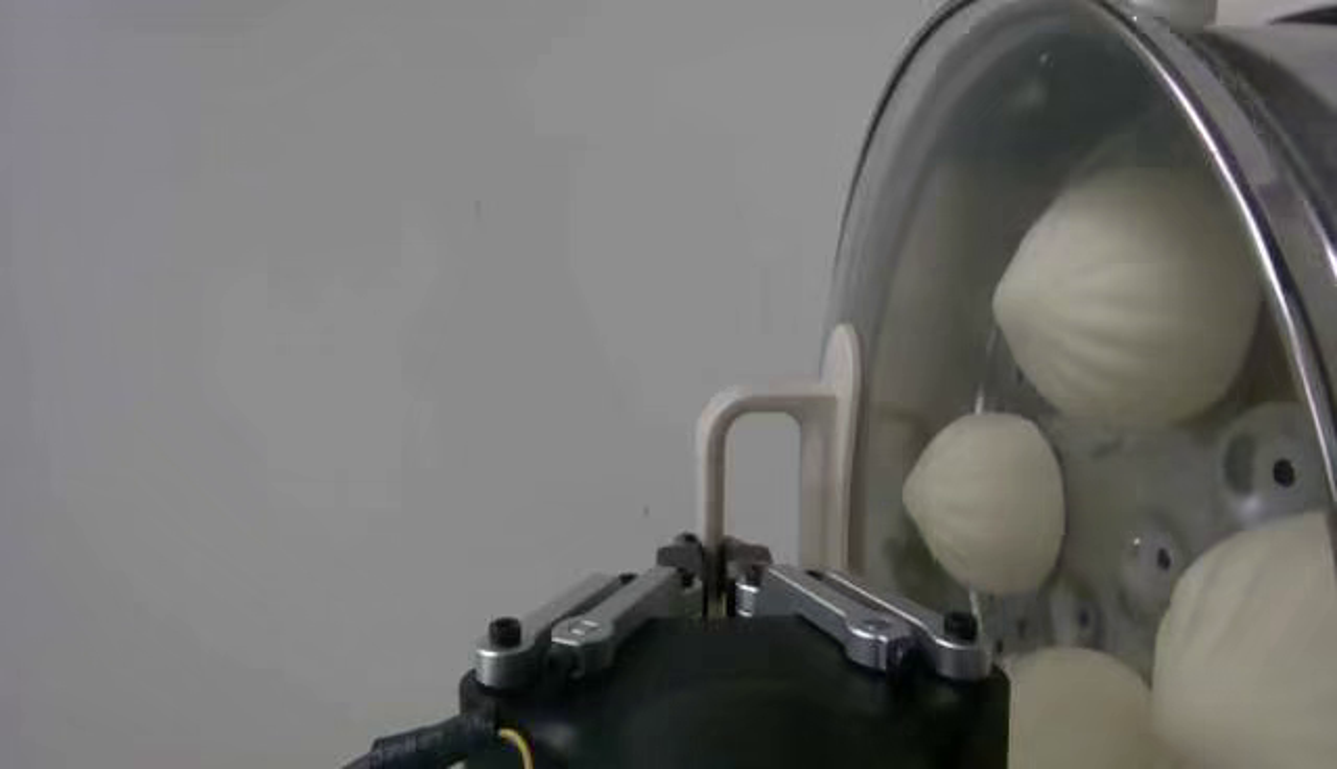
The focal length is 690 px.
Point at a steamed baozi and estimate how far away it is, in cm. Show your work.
Pixel: (982, 492)
Endpoints: (983, 414), (983, 590)
Apparent size = 590 − 414 = 176 px
True size ≈ 7.2 cm
Distance = focal length × true size / apparent size = 690 × 7.2 / 176 = 28.2 cm
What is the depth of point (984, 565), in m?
0.271
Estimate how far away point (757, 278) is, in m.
0.521
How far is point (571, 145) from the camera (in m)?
0.510
